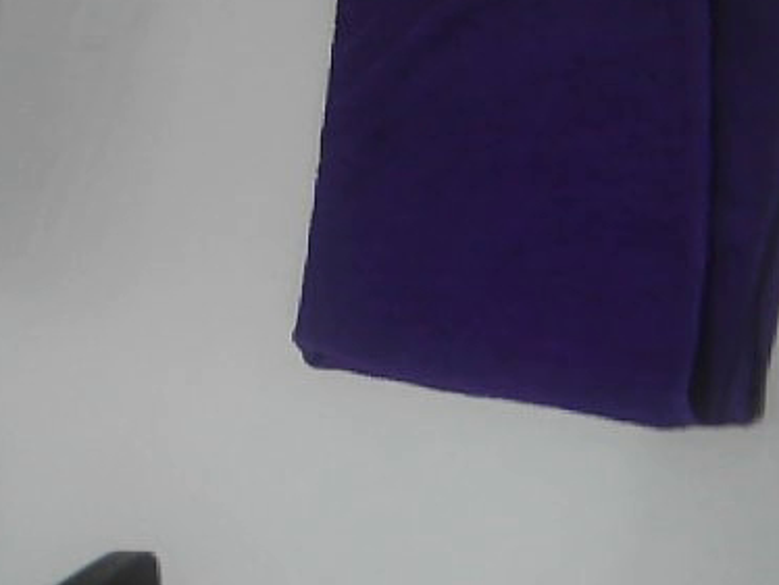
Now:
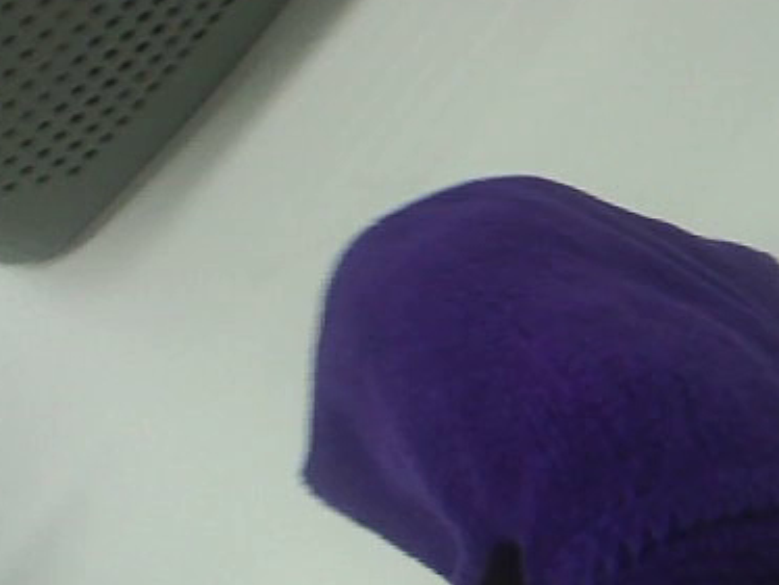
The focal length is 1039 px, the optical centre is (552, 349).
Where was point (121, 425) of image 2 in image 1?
out of view
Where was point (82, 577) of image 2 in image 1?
out of view
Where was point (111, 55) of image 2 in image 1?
out of view
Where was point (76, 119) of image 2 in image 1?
out of view
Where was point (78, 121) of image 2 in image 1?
out of view
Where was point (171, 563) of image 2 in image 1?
[47, 484]
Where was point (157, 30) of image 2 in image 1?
out of view
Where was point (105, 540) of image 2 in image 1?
out of view
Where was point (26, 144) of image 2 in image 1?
out of view
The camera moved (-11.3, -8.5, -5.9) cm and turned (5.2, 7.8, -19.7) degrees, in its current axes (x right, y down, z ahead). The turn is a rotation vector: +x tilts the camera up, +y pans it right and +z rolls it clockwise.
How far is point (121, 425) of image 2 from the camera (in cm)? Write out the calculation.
In image 1: out of view, so can't triangulate
Estimated depth ≈ 48.2 cm
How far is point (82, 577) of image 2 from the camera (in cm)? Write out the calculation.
In image 1: out of view, so can't triangulate
Estimated depth ≈ 47.1 cm
